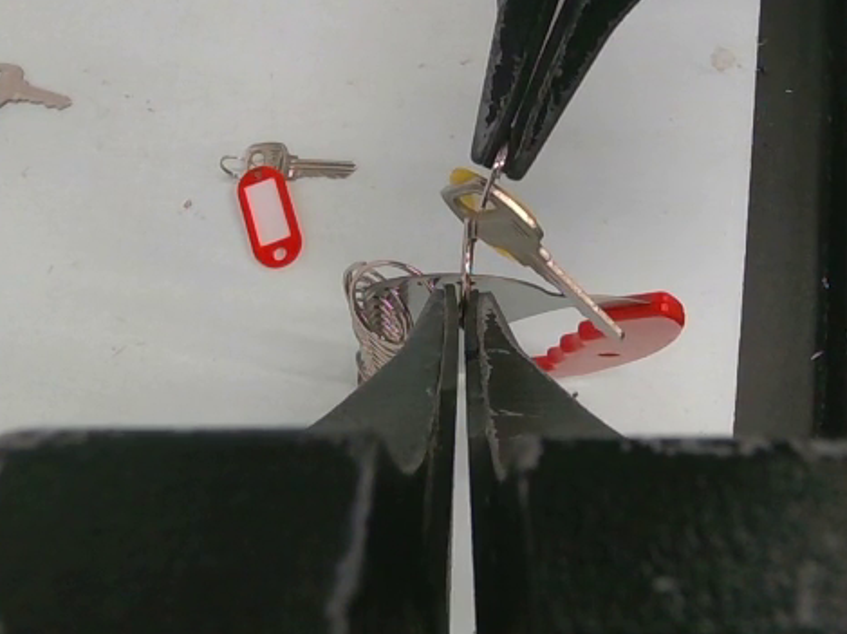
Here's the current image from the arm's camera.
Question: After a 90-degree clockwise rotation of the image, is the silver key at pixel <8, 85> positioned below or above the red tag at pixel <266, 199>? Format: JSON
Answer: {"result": "above"}

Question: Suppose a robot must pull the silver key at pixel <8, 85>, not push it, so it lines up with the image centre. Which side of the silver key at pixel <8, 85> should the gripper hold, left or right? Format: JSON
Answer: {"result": "right"}

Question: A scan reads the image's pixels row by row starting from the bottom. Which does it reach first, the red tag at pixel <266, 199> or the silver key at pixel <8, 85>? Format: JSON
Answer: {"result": "the red tag"}

